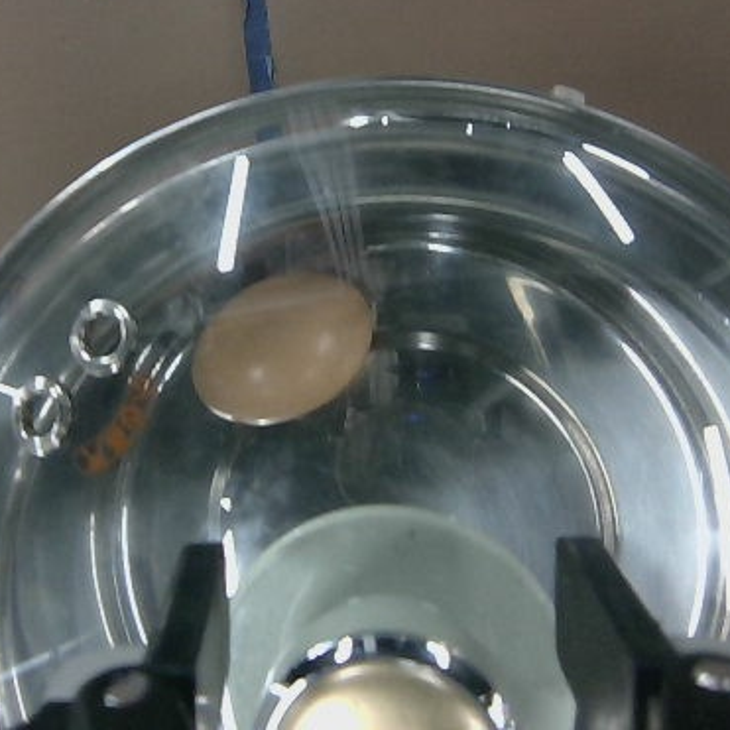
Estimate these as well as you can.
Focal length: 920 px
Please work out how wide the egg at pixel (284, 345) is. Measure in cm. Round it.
~6 centimetres
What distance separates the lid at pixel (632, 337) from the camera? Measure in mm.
~257 millimetres
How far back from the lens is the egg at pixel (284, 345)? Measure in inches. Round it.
~11 inches
